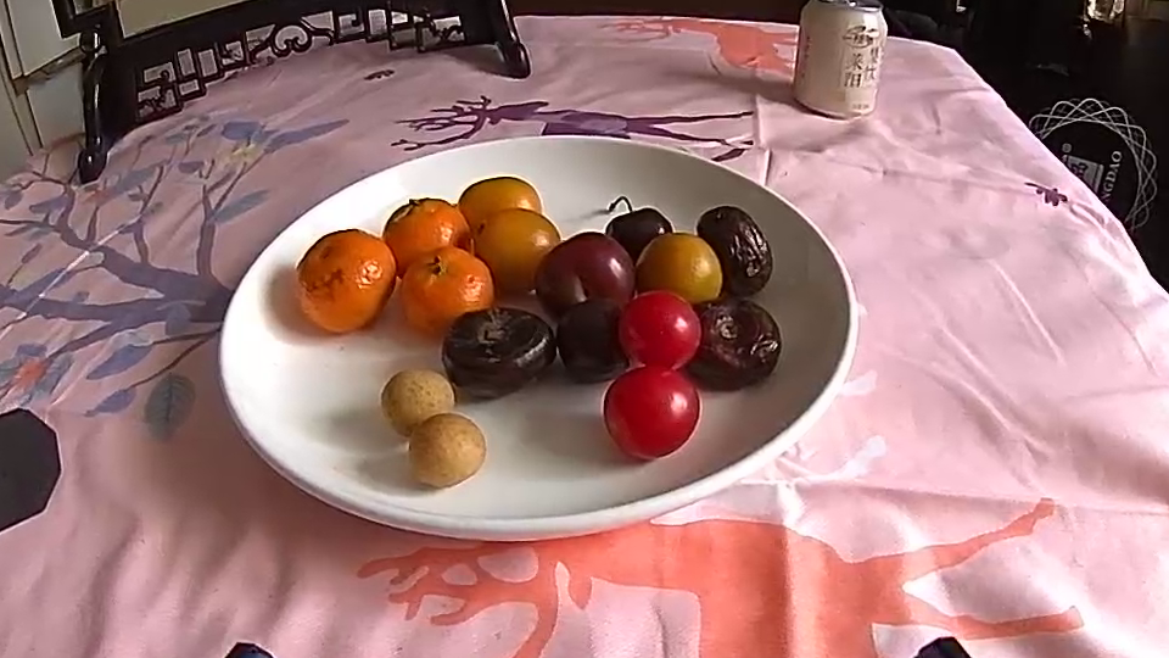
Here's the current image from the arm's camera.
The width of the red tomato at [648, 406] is 3.2 cm.
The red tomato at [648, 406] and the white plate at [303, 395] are 13.6 cm apart.
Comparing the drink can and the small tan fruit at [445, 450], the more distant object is the drink can.
